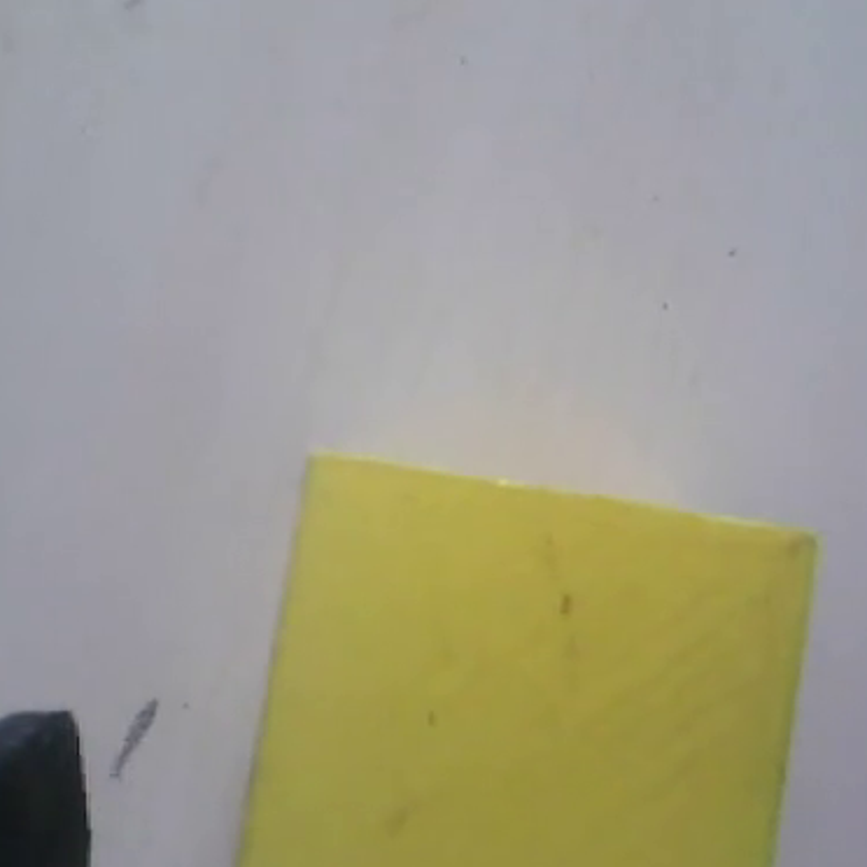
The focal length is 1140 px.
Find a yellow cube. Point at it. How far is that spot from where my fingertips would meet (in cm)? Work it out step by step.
Where the fingertips would meet: pixel (540, 804), depth ≈ 12.0 cm
Yellow cube: pixel (516, 793), depth ≈ 12.5 cm
Ahead = object depth - fingertip depth = 12.5 - 12.0 = 0.5 cm
Right of the fingertips ≈ -0.3 cm
Down from the fingertips ≈ 0.0 cm
Distance = sqrt(ahead^2 + right^2 + down^2) = sqrt(0.5^2 + (-0.3)^2 + 0.0^2) = 0.6 cm
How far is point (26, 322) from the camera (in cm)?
18.2
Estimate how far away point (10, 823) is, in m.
0.10
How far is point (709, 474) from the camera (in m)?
0.19
